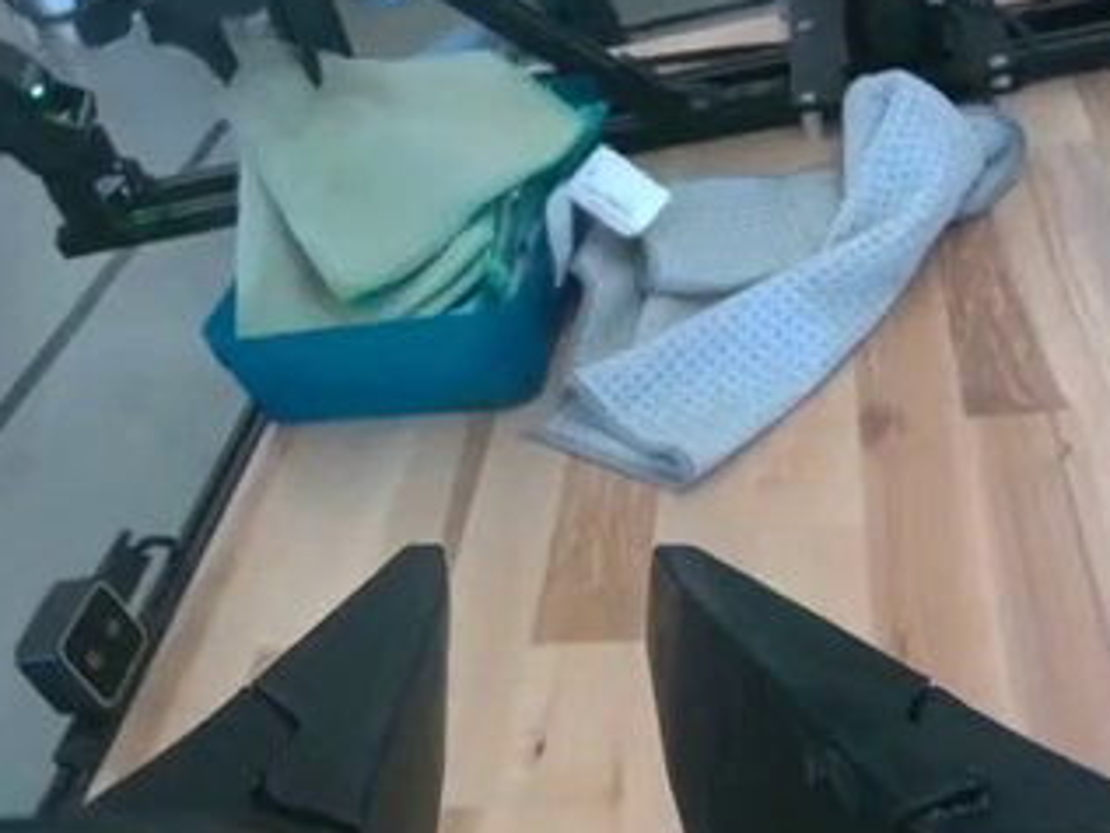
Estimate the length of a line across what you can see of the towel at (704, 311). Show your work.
Actual size ≈ 27.5 cm
Edge pixels: (540, 439), (966, 108)
Apparent size = √((966 − 540)² + (439 − 108)²) = 539 px
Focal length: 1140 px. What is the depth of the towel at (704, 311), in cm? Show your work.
Depth = focal length × actual size ÷ apparent size = 1140 × 27.5 ÷ 539 = 58.2 cm
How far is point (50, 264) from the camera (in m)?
3.186
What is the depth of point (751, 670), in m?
0.079
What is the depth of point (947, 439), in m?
0.480
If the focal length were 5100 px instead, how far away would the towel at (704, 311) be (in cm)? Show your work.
Depth = focal length × actual size ÷ apparent size = 5100 × 27.5 ÷ 539 = 260.2 cm
